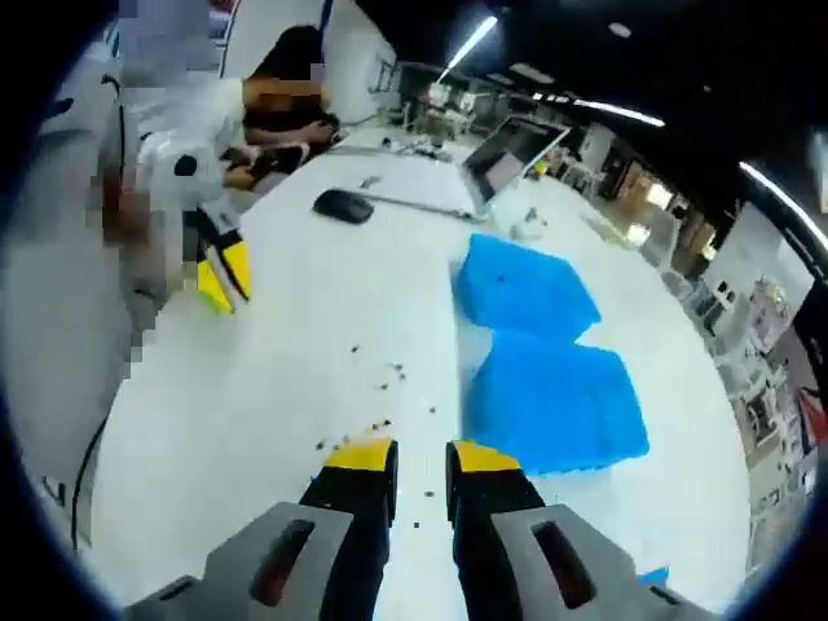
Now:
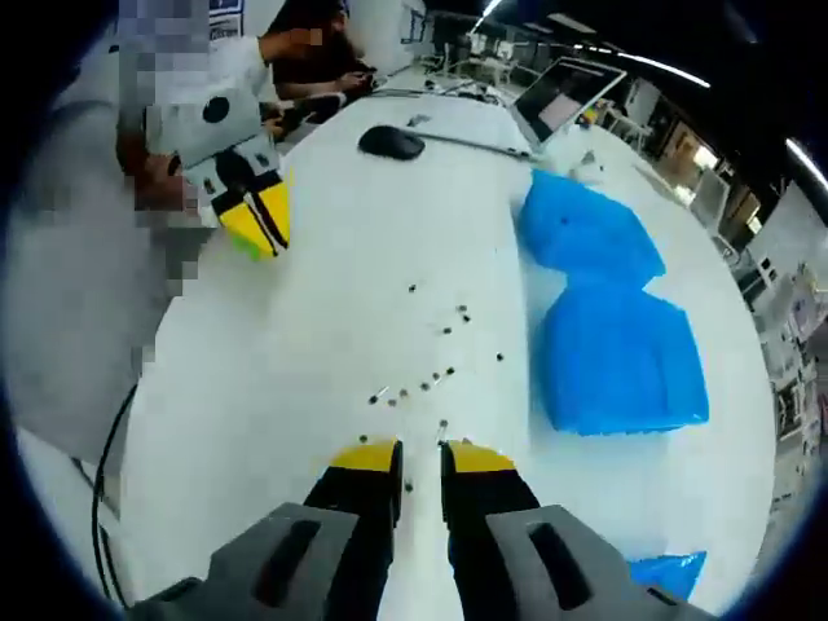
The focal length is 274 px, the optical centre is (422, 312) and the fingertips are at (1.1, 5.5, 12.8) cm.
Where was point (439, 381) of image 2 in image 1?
[377, 431]
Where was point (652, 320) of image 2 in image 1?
[586, 367]
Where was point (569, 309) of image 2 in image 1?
[500, 366]
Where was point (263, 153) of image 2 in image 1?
[226, 213]
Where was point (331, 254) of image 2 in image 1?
[283, 316]
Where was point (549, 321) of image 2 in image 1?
[480, 378]
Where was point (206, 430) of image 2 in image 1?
[172, 467]
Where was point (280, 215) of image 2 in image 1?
[240, 270]
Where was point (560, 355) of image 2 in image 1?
[488, 407]
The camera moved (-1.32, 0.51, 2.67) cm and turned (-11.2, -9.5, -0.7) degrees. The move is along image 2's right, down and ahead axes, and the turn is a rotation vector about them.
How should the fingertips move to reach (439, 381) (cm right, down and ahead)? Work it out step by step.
In image 1: (377, 431)
Lens distortion: too large to triangulate
Depth ≈ 18.3 cm
Right of the camera = (x - centre x) · depth / focal length = (439 - 422) · 18.3 / 274 = 1.1 cm
Down from the camera = (y - centre y) · depth / focal length = (381 - 312) · 18.3 / 274 = 4.6 cm
From the fingertips = (right, down, depth) - fingertips = (1.1, 4.6, 18.3) - (1.1, 5.5, 12.8) = (0.0, -0.9, 5.5) cm
If I closed now, would that point be between the fingertips? no
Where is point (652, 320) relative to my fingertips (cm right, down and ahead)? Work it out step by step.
In image 1: (586, 367)
Lens distortion: too large to triangulate
Depth ≈ 20.1 cm
Right of the camera ≈ 23.1 cm
Down from the camera ≈ 0.8 cm
From the fingertips = (right, down, depth) - fingertips = (23.1, 0.8, 20.1) - (1.1, 5.5, 12.8) = (22.0, -4.7, 7.3) cm
If I closed now, would that point be between the fingertips? no
